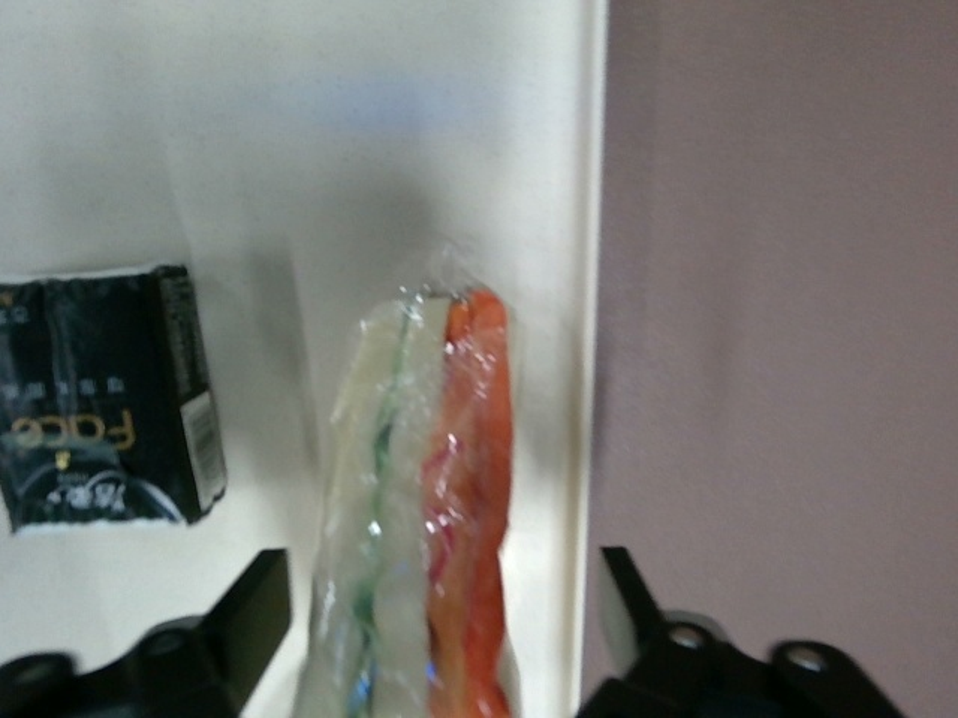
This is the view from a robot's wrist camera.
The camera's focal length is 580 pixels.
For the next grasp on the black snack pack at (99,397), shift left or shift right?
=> Left, that's it.
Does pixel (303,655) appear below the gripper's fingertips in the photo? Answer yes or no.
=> Yes.
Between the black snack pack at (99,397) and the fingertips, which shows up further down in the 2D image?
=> In the 2D image, the fingertips appear further down.
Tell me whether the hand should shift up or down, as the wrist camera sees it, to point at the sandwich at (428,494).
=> Up, in the camera frame.
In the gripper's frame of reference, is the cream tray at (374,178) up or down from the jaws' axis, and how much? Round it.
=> Move the gripper 4 in up.
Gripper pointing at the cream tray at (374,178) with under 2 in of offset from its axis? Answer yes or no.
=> no
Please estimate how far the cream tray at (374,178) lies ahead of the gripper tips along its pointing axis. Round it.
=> The cream tray at (374,178) is 1 in ahead.
